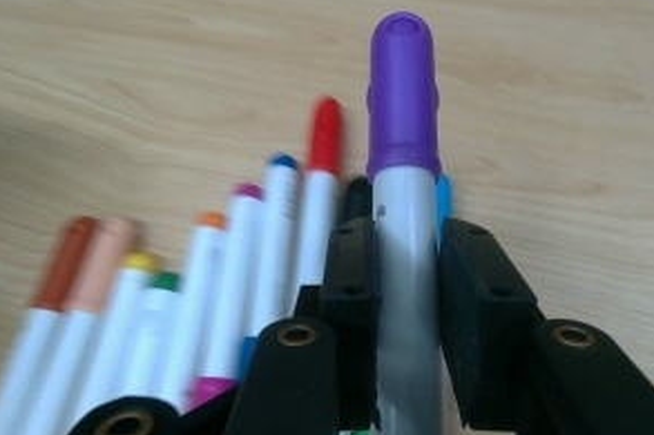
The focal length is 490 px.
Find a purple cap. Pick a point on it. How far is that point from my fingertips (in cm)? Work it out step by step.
Where the fingertips would meet: at (397, 266), depth ≈ 11.2 cm
Purple cap: at (402, 92), depth ≈ 12.3 cm
Ahead = object depth - fingertip depth = 12.3 - 11.2 = 1.1 cm
Right of the fingertips ≈ 0.2 cm
Down from the fingertips ≈ -4.3 cm
Total distance = sqrt(ahead^2 + right^2 + down^2) = sqrt(1.1^2 + 0.2^2 + (-4.3)^2) = 4.4 cm
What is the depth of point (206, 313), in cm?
20.0
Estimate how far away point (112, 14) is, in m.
0.31
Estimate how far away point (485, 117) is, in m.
0.24
